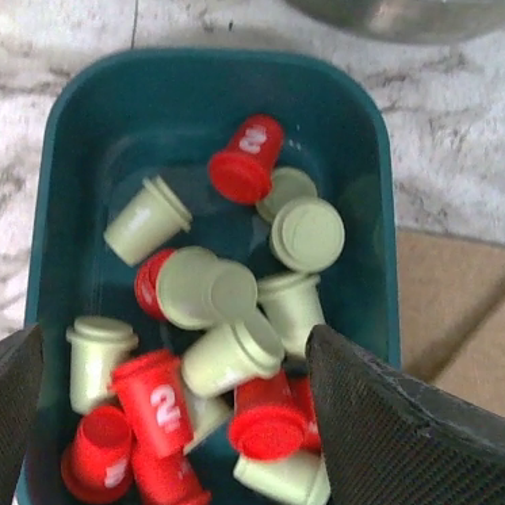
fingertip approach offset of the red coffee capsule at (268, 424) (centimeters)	1.9
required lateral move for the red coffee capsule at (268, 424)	right
